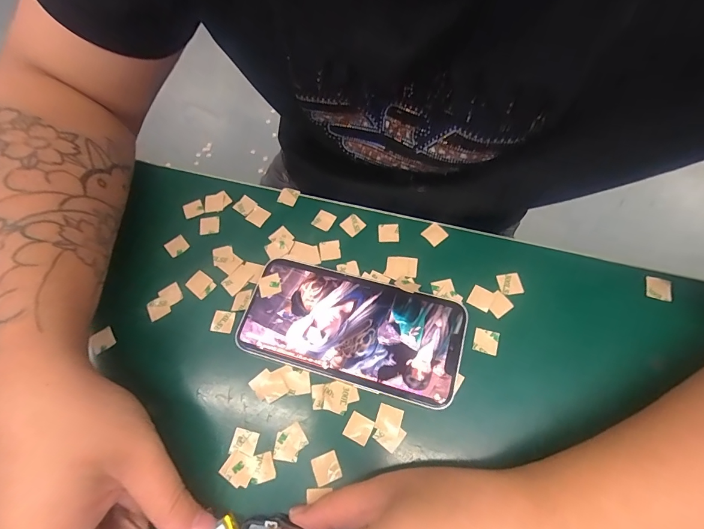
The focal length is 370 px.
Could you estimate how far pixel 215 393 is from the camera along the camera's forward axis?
0.243 m

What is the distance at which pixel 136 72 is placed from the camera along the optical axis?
0.281 m

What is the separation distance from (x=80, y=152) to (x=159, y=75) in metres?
0.095

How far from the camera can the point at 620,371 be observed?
23.9 centimetres

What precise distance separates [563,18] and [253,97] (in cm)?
138.1

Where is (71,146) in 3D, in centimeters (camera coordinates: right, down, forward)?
(-18.8, -7.9, 24.8)

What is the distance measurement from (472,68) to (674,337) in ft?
0.700

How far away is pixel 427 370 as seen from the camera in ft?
0.762

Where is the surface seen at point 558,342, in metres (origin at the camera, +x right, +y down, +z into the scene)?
(0.138, 0.052, 0.249)

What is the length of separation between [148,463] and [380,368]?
132 millimetres

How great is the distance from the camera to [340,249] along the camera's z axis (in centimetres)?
28.2

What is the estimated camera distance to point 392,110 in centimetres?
26.0

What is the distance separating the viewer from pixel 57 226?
0.731 ft

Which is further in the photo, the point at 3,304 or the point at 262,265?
the point at 262,265

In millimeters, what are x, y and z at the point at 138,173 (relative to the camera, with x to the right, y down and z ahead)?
(-179, -76, 311)

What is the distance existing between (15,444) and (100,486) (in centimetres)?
4.1

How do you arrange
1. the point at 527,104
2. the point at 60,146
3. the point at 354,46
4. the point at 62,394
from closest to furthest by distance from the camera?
1. the point at 62,394
2. the point at 527,104
3. the point at 354,46
4. the point at 60,146

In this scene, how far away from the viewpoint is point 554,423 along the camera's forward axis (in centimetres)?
22.9

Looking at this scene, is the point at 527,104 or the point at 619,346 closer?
the point at 527,104

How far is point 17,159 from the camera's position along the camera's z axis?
227mm

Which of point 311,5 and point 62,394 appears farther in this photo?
point 311,5

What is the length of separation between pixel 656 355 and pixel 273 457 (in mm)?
249

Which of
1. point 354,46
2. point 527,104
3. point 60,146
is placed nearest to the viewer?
point 527,104
